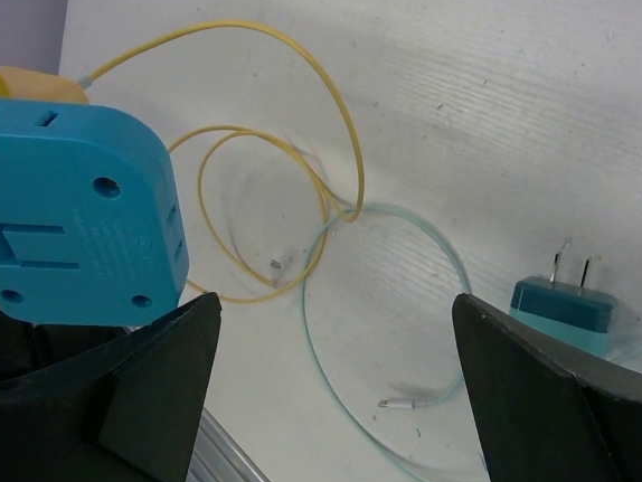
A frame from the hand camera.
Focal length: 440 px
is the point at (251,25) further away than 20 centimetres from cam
yes

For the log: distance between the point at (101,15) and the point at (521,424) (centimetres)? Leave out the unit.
58.5

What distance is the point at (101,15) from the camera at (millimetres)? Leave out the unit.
506

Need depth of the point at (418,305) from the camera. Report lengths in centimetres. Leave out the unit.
26.0

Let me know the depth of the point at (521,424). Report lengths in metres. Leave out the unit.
0.091

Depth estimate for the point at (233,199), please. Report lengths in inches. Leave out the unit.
14.4

